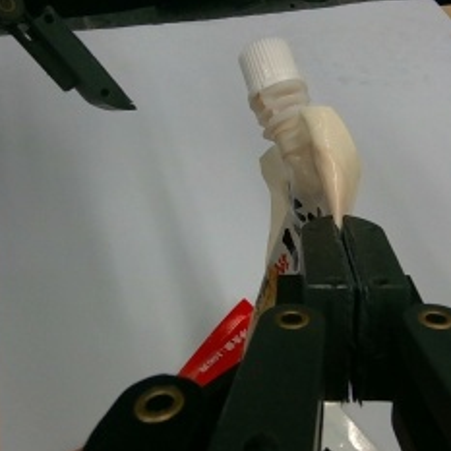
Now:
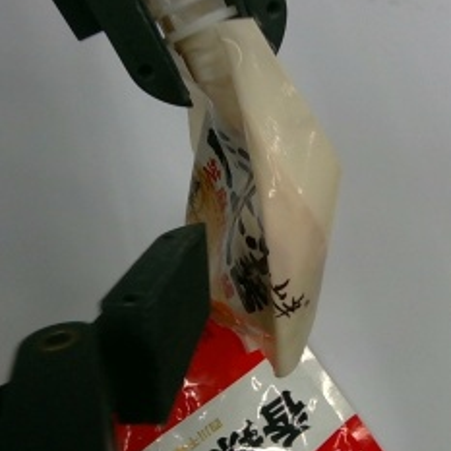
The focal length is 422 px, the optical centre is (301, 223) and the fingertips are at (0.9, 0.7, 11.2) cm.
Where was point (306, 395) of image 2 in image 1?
[336, 442]
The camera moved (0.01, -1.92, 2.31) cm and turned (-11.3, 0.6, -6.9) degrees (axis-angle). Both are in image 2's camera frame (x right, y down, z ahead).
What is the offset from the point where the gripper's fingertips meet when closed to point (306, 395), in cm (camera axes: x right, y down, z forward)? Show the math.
Match in image 1: (336, 442)
Lens distortion: small
Without the rotation = (336, 442) rotated by (11.3, -0.6, 6.9) degrees = (309, 347)
Disparity in y = 347 - 395 = -48 px
Pixels from centre = 347 - 223 = 124 px
Depth = (focal length × move down - pixels from centre × move ahead) / disparity = (422 × (-1.92) - 124 × 2.31) / (-48) = (-810.24 - 286.44) / (-48) = -1096.68 / (-48) = 22.8 cm
Right of the camera = (x - centre x) × depth / focal length = (306 - 301) × 22.8 / 422 = 0.3 cm
Down from the camera = (y - centre y) × depth / focal length = (395 - 223) × 22.8 / 422 = 9.3 cm
Offset = (right, down, depth) - fingertips = (0.3, 9.3, 22.8) - (0.9, 0.7, 11.2) = (-0.6, 8.6, 11.6) cm
Between the fingers? no
